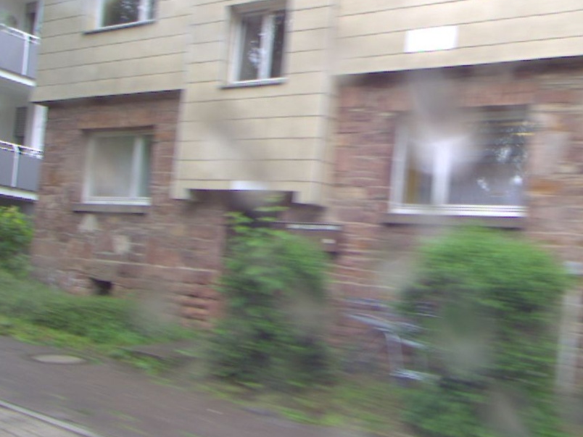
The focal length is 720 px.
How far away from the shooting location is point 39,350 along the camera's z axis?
871 centimetres

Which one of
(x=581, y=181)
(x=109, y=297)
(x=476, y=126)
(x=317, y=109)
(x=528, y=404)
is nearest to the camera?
(x=528, y=404)

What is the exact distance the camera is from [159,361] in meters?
8.30

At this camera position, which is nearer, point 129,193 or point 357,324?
point 357,324

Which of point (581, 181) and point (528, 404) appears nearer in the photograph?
point (528, 404)

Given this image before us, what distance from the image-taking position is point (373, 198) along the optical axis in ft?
29.2

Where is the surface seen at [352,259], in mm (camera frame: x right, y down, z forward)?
(775, 490, 8980)

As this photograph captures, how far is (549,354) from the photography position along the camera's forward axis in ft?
18.7

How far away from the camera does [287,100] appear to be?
958 centimetres

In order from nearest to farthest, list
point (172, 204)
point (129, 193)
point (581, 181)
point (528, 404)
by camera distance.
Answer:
point (528, 404)
point (581, 181)
point (172, 204)
point (129, 193)

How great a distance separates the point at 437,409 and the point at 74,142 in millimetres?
8663

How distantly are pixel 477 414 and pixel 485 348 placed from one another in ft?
1.95

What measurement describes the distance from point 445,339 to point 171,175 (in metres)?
6.32

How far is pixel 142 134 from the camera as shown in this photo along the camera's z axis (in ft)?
39.4

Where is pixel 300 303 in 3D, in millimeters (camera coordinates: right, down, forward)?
(103, 848, 7426)

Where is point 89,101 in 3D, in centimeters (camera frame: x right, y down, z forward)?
(-327, -182, 1254)

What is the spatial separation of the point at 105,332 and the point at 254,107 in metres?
3.42

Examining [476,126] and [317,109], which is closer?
[476,126]

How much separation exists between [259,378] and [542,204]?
11.6 ft

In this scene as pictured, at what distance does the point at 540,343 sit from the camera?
5659mm

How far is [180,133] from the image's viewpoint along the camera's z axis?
10742mm

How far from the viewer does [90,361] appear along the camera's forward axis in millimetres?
8419

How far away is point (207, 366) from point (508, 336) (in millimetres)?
3432
